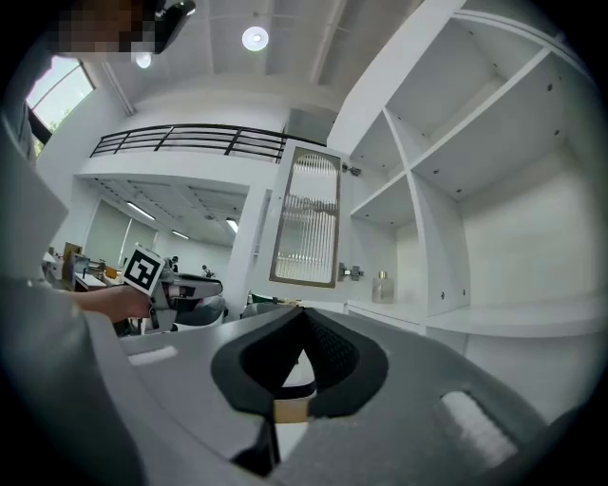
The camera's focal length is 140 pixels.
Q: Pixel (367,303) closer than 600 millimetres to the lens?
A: yes
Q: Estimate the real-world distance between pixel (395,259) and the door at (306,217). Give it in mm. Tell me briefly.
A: About 402 millimetres, straight-line.
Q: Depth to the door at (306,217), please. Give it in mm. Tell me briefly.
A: The door at (306,217) sits about 486 millimetres away.
